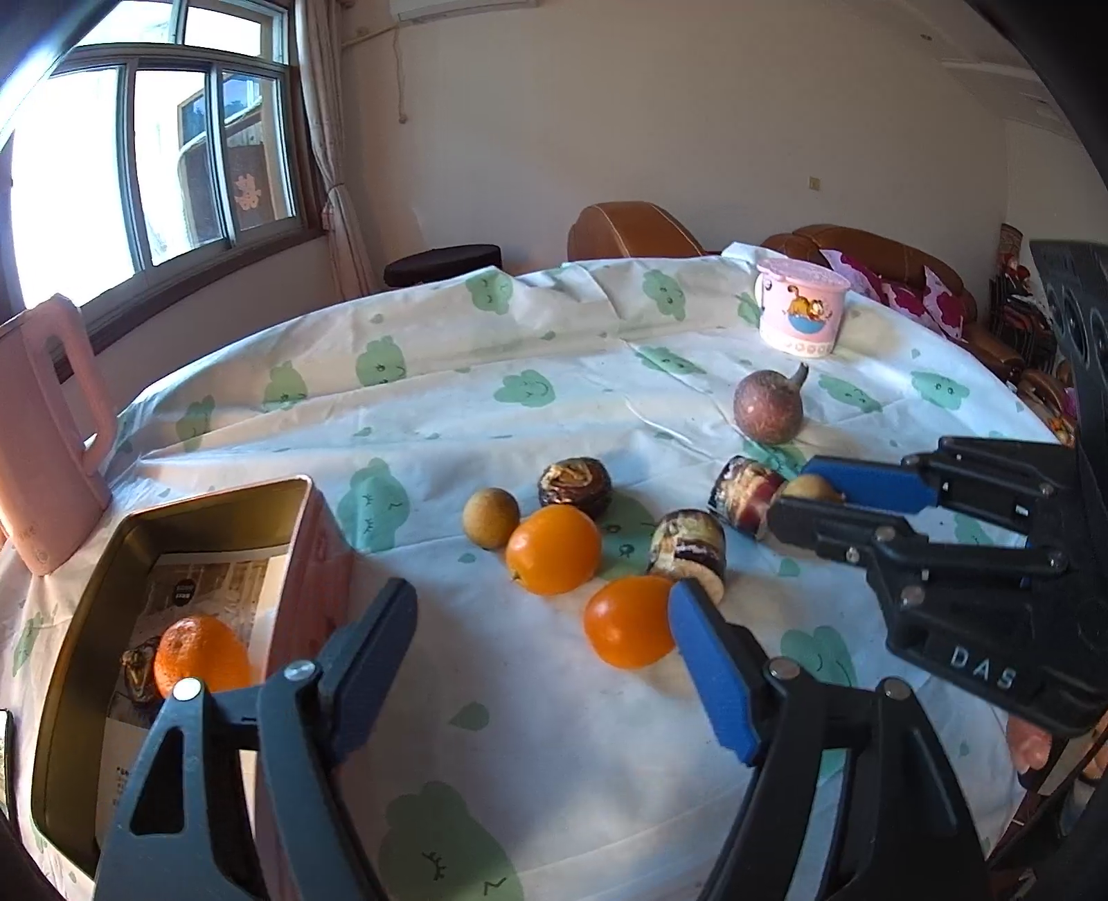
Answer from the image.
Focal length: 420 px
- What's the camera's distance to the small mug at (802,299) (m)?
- About 0.320 m
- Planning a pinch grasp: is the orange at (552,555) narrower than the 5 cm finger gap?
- Yes
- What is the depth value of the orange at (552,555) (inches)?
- About 6.3 in
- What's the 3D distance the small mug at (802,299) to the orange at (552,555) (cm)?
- About 35.0 cm
